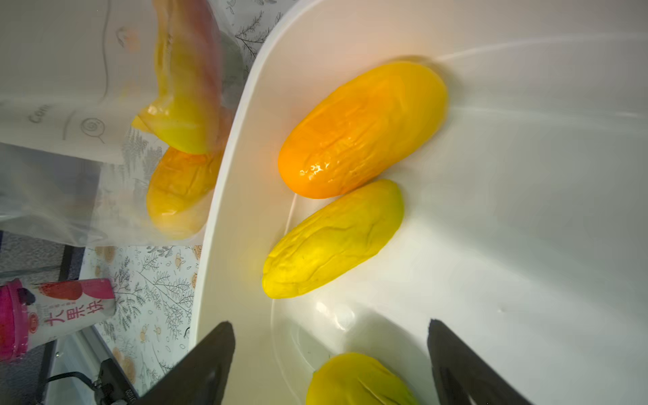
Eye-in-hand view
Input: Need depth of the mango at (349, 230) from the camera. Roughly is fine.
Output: It's about 0.15 m away.
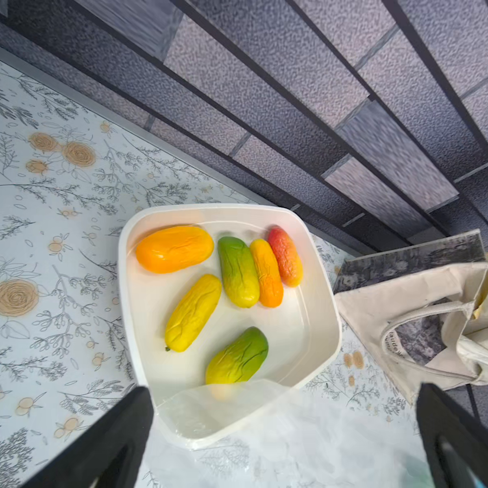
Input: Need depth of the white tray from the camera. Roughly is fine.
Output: It's about 0.55 m away.
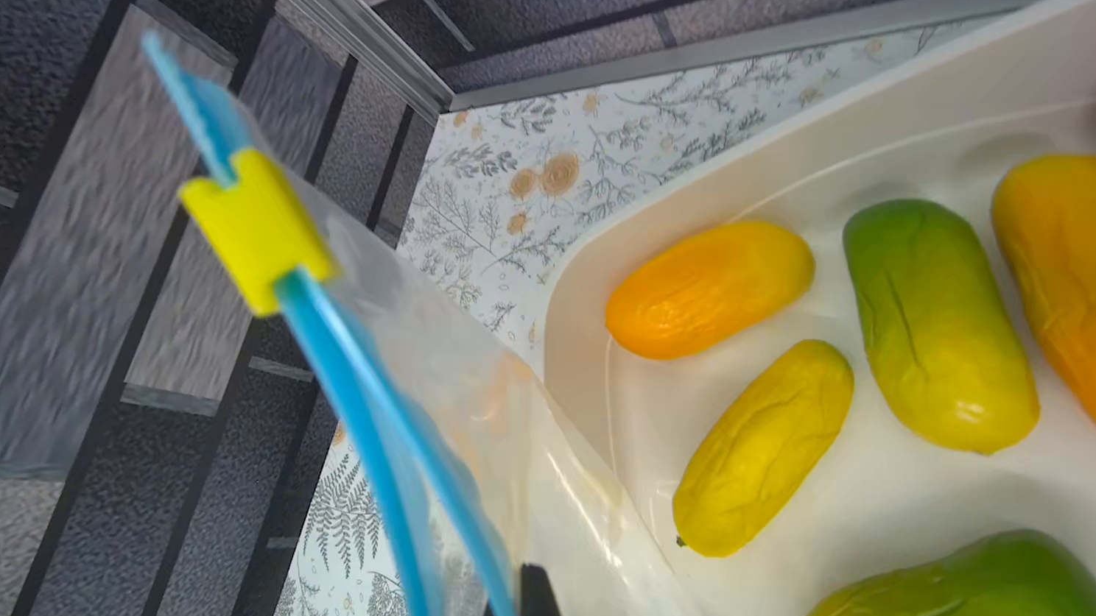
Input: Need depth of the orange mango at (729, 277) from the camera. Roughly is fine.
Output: It's about 0.28 m away.
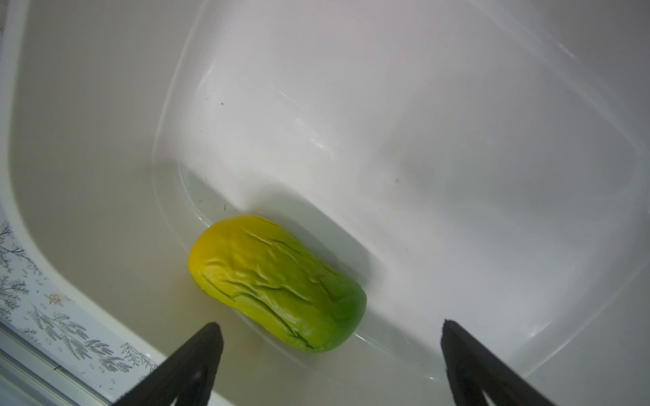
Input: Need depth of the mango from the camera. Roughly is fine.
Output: It's about 0.14 m away.
